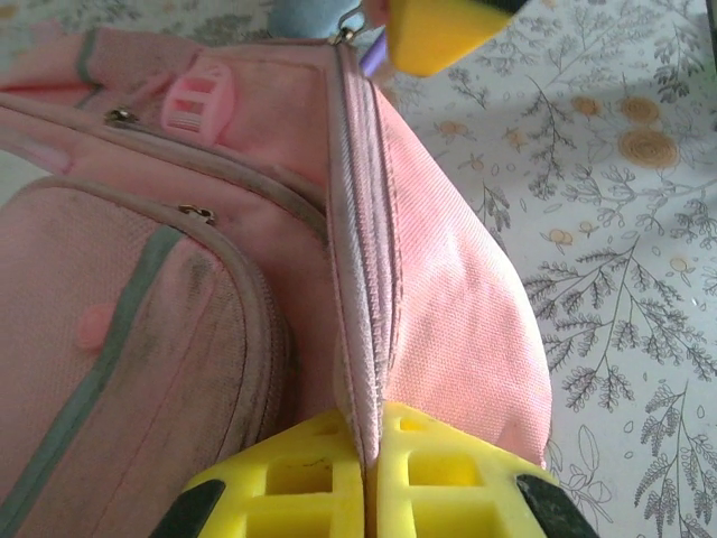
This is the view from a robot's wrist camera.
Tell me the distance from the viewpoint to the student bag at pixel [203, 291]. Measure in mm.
Approximately 112 mm.

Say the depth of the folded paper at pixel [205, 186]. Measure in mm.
This photo doesn't show any folded paper.

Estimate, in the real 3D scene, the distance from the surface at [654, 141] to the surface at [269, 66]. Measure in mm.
Approximately 280 mm.

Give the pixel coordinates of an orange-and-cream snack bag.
I'd need a view that shows the orange-and-cream snack bag, and this one doesn't.

